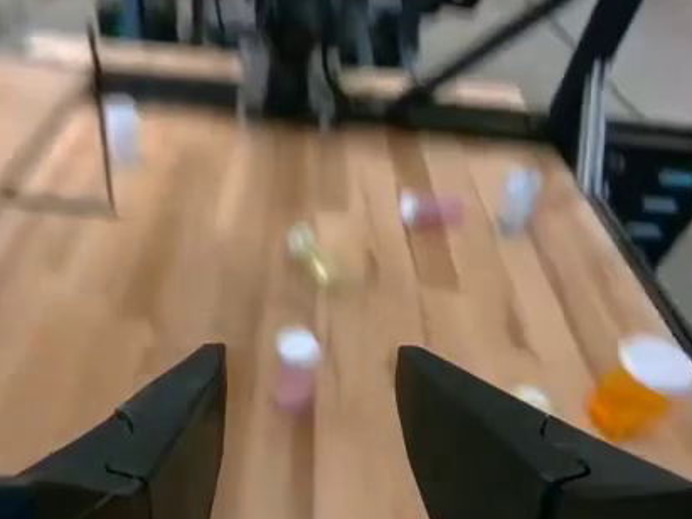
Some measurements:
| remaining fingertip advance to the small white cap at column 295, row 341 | 222 millimetres |
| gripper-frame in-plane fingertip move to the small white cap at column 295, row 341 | right by 4 millimetres; down by 104 millimetres |
